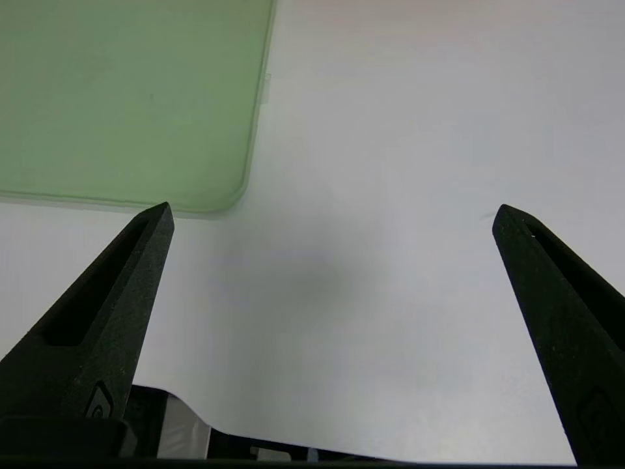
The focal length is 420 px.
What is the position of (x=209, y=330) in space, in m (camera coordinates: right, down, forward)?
(-0.082, 0.077, 0.335)

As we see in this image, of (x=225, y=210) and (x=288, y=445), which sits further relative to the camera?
(x=225, y=210)

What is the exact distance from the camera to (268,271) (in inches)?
13.51

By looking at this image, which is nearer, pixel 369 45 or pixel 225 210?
pixel 225 210

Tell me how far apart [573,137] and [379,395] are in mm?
260

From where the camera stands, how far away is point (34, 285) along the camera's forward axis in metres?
0.355

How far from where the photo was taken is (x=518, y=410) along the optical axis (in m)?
0.304

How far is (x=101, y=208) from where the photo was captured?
0.367m

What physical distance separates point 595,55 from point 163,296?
41.9 cm

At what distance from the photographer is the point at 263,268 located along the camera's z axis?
1.129 feet

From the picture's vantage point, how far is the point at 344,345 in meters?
0.324

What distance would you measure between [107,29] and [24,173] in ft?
0.539

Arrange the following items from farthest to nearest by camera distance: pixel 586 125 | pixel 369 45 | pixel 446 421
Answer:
pixel 369 45 > pixel 586 125 > pixel 446 421

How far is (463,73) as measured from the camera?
0.374 metres

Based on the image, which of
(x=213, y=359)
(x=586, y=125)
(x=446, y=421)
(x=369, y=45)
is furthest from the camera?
(x=369, y=45)

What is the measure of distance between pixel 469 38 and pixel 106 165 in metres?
0.346

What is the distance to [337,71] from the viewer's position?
1.260 feet

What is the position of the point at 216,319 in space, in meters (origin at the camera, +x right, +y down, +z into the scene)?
(-0.077, 0.068, 0.336)

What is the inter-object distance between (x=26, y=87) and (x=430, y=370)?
452mm

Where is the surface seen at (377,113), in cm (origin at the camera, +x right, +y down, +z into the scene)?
(5.7, -10.5, 37.1)

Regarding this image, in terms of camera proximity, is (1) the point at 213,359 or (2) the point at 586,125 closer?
(1) the point at 213,359

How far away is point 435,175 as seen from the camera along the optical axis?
35.3 centimetres

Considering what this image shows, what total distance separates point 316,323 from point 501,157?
20.3 cm
